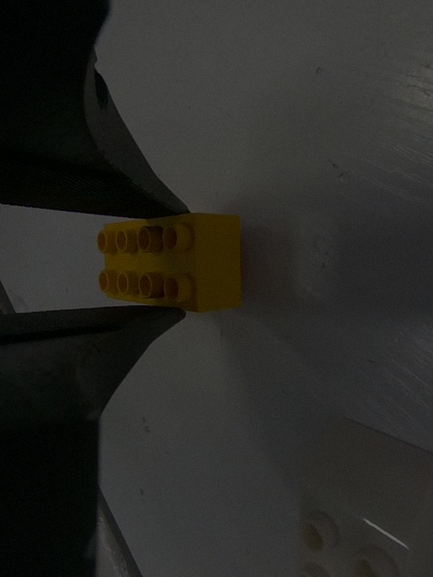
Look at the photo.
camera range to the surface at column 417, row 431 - 4.2 inches
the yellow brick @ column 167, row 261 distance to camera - 5.5 inches
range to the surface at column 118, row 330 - 3.4 inches
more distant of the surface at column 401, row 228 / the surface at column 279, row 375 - the surface at column 279, row 375
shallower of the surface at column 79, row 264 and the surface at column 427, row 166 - the surface at column 427, row 166
